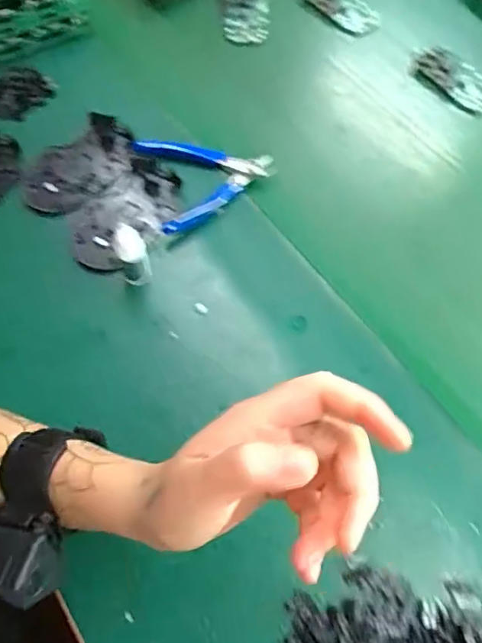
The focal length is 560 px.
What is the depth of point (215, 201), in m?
0.503
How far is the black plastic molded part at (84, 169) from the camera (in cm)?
52.4
